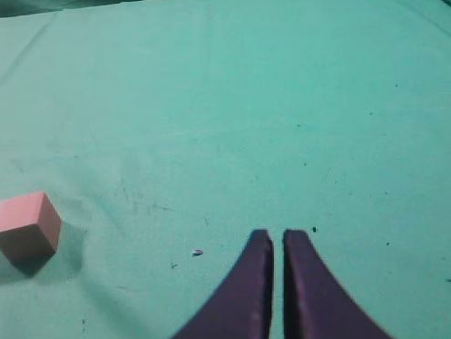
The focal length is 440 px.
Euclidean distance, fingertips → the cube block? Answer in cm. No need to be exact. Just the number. 24
